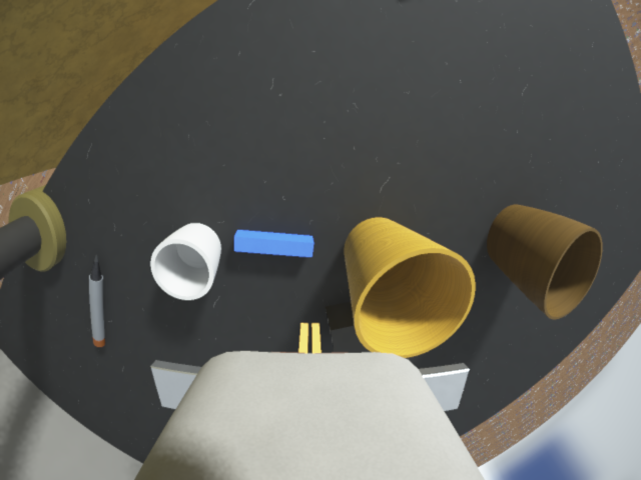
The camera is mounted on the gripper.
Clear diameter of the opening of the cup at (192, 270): 4.6 cm
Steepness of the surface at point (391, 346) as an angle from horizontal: 82°
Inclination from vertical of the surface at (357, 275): 7°
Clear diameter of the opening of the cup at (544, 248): 8.7 cm
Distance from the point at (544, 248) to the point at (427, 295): 11.2 cm
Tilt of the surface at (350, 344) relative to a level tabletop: 0°
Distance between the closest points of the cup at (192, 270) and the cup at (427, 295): 10.1 cm
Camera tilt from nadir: 23°
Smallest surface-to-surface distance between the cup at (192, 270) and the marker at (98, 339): 8.9 cm
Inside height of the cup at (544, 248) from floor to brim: 9.8 cm
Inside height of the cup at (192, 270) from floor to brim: 4.4 cm
